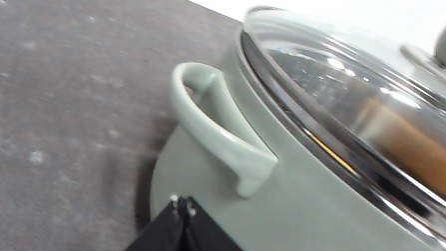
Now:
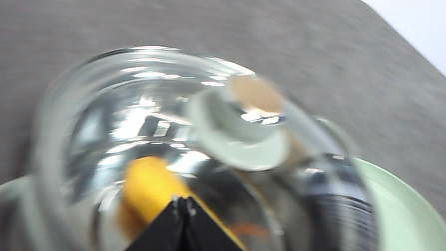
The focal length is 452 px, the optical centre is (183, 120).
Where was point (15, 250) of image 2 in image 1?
[180, 160]
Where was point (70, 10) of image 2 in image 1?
[208, 43]
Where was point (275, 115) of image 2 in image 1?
out of view
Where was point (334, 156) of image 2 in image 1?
out of view
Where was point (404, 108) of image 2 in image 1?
out of view
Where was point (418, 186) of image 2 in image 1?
out of view
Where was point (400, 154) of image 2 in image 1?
out of view
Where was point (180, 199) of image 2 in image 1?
on the gripper
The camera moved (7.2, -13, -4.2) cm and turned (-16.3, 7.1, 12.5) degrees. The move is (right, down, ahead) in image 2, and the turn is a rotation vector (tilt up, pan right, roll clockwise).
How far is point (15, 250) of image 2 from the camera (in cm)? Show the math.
Match in image 1: (180, 160)
Lens distortion: small
With the camera's turn undone = (180, 160) rotated by (16.3, -7.1, -12.5) degrees = (118, 37)
Parallax in y = 37 − 250 = -213 px
Pixels from centre = 37 − 120 = -83 px
Depth = (focal length × move down − pixels from centre × move ahead) ÷ parallax = (452 × (-13) − (-83) × (-4.2)) ÷ (-213) = (-5876 − 348.6) ÷ (-213) = -6224.6 ÷ (-213) = 29.2 cm
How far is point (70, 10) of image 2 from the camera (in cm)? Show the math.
Match in image 1: (208, 43)
Lens distortion: small
With the camera's turn undone = (208, 43) rotated by (16.3, -7.1, -12.5) degrees = (118, -97)
Parallax in y = -97 − 10 = -107 px
Pixels from centre = -97 − 120 = -217 px
Depth = (focal length × move down − pixels from centre × move ahead) ÷ parallax = (452 × (-13) − (-217) × (-4.2)) ÷ (-107) = (-5876 − 911.4) ÷ (-107) = -6787.4 ÷ (-107) = 63.4 cm
